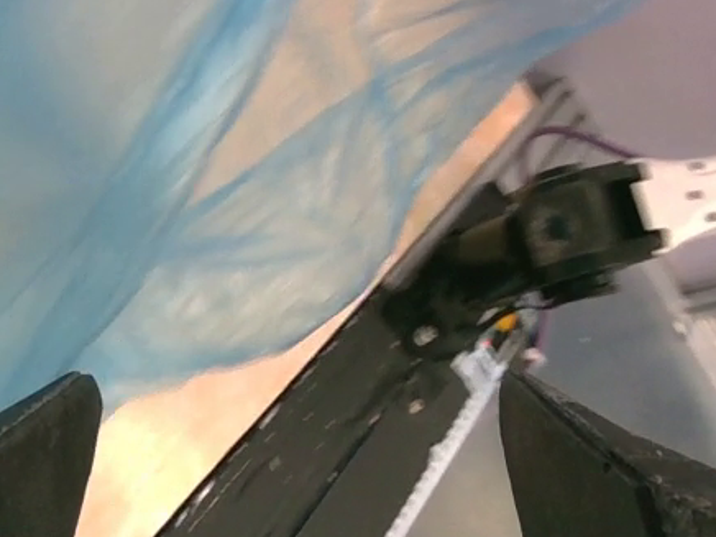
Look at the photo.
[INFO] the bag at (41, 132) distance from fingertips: 11.6 in
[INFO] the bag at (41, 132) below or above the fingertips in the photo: above
